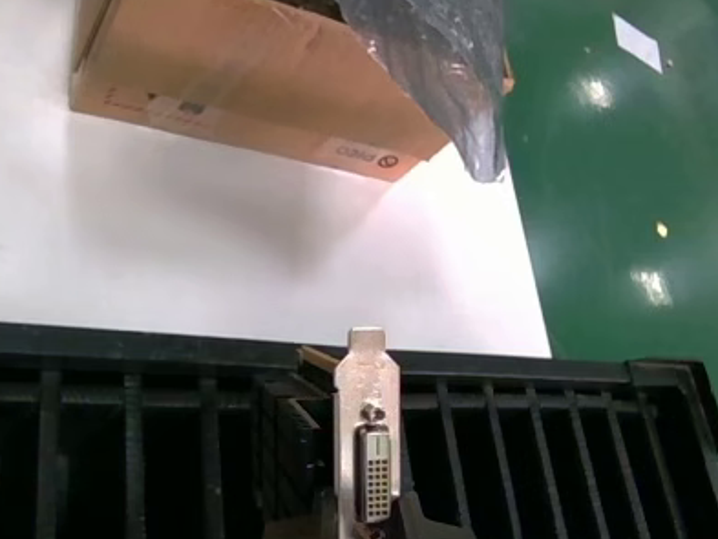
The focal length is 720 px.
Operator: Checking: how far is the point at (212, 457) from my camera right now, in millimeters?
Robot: 368 mm.
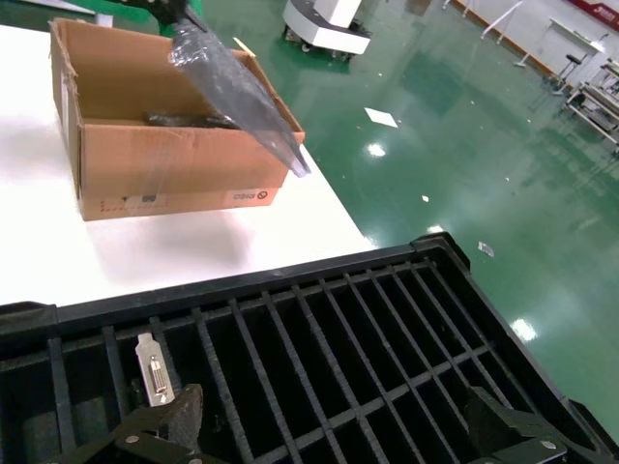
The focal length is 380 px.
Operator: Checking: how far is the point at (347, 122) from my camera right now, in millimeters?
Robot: 2612 mm.
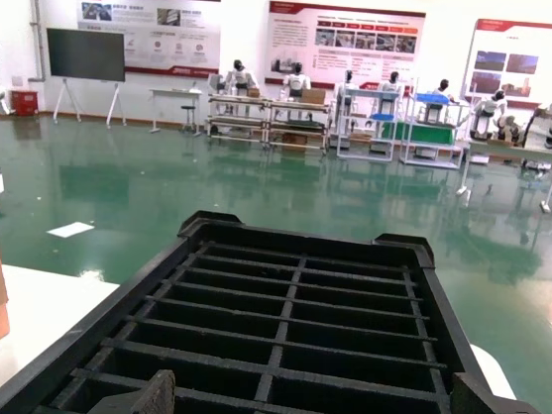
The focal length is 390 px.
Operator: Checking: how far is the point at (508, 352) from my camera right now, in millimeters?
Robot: 1768 mm.
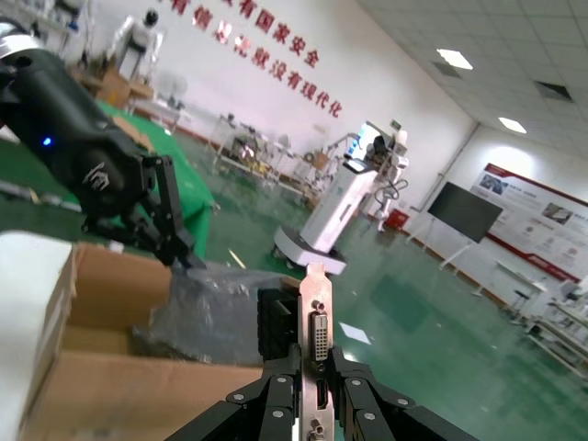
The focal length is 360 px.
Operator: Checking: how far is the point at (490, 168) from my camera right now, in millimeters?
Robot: 6809 mm.
